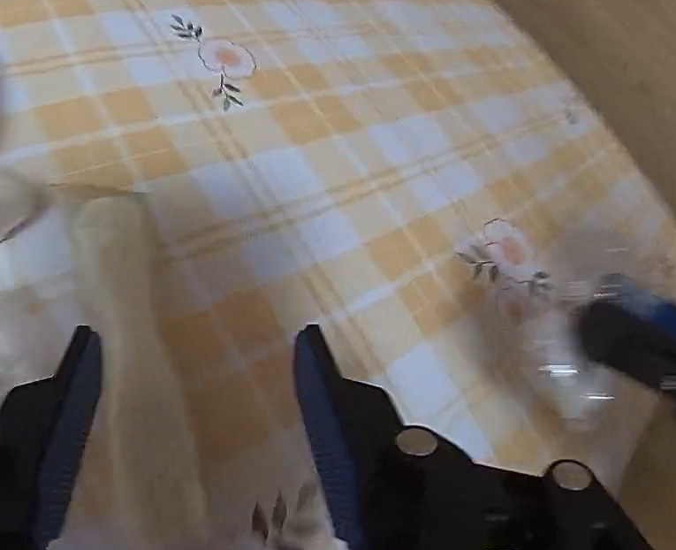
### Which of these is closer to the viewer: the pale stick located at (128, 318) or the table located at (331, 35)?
The pale stick.

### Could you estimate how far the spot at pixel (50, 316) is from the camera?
6.0 inches.

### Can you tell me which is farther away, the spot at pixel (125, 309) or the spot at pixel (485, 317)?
The spot at pixel (485, 317).

